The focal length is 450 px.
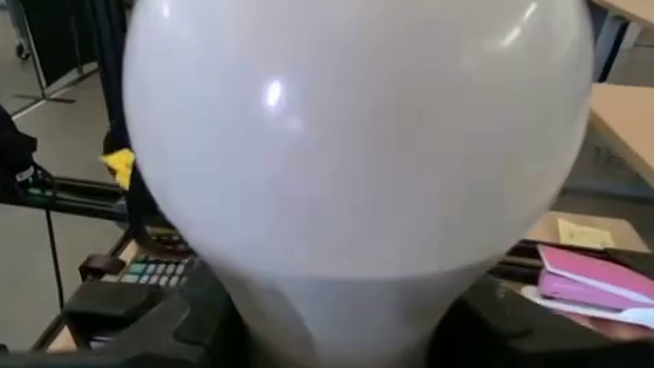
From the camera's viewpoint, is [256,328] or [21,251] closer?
[256,328]

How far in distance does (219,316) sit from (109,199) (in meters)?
0.706

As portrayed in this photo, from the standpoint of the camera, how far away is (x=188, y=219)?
2.38 inches

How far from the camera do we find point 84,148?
220.6 cm

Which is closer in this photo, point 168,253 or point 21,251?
point 168,253

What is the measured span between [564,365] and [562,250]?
60.5 cm

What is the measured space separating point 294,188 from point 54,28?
3504 millimetres

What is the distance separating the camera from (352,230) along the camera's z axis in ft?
0.184

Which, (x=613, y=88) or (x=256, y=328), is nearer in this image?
(x=256, y=328)

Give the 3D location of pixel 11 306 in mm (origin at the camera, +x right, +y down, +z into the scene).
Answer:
(-1049, 411, 1368)

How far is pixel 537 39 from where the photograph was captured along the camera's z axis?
0.056 m

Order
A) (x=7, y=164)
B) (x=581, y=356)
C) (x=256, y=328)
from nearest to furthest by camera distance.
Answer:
(x=581, y=356) → (x=256, y=328) → (x=7, y=164)

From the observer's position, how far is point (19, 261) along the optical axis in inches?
60.28

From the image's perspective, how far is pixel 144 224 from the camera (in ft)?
2.051

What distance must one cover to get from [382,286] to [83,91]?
3305 millimetres

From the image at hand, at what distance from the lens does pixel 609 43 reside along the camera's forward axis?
2.468 meters

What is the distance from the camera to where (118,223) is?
669 millimetres

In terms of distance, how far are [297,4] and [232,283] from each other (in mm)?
40

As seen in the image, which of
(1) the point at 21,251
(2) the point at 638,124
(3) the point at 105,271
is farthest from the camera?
(1) the point at 21,251

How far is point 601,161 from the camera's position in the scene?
90.13 inches

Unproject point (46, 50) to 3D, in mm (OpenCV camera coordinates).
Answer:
(-1901, -907, 2787)

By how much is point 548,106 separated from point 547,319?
0.101 feet

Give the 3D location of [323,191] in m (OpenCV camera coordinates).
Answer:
(-0.001, 0.001, 0.054)
